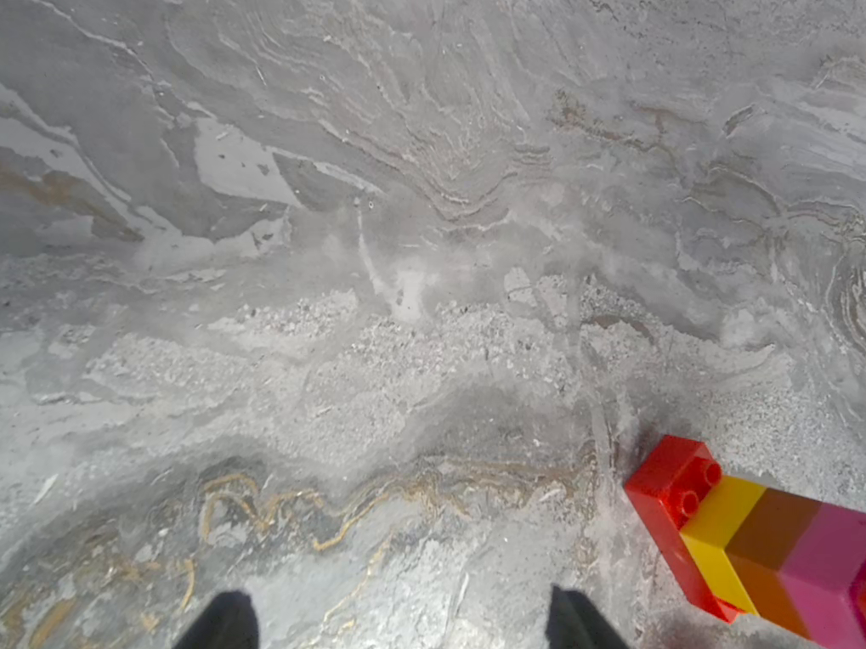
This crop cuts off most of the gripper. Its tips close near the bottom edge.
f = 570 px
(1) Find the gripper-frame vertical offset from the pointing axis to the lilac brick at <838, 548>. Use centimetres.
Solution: The gripper should go 6.3 cm down.
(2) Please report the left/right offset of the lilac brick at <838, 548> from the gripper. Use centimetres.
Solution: Close to 14.3 cm to the right.
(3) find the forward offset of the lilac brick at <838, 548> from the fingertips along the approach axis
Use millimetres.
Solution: Close to 70 mm.
